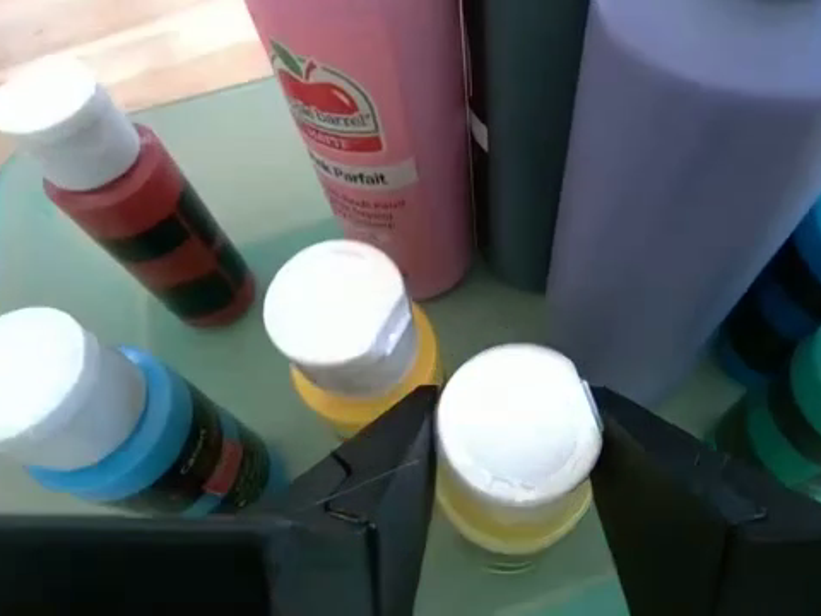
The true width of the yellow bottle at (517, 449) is 1 inch.
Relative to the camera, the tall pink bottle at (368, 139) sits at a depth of 6 inches.
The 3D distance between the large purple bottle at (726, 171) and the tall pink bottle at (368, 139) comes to 3 inches.
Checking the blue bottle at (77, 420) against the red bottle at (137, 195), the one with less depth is the blue bottle.
